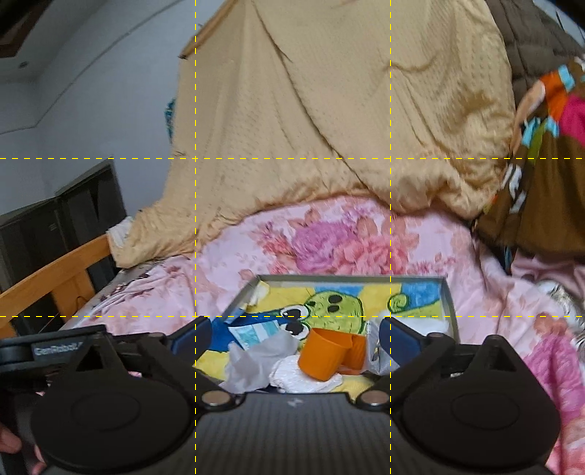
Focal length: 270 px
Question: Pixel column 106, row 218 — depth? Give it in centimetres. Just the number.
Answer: 142.1

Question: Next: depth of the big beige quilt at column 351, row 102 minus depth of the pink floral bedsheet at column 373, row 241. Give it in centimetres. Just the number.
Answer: 20.5

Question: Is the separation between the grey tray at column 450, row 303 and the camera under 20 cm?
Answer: no

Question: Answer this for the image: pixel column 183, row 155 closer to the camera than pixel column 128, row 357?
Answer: no

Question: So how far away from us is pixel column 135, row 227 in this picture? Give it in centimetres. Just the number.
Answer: 69.0

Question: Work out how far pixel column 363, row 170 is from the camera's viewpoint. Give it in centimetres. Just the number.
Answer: 58.5

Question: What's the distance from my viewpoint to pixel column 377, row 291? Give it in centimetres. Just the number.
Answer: 45.2

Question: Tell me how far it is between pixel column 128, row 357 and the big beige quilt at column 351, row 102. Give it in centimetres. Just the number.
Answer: 86.3

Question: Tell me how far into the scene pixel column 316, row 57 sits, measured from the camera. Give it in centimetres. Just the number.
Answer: 75.2

